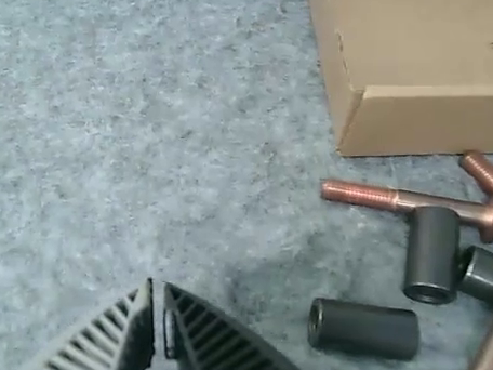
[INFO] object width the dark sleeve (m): 0.016
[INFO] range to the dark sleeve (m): 0.157
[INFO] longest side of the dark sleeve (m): 0.035
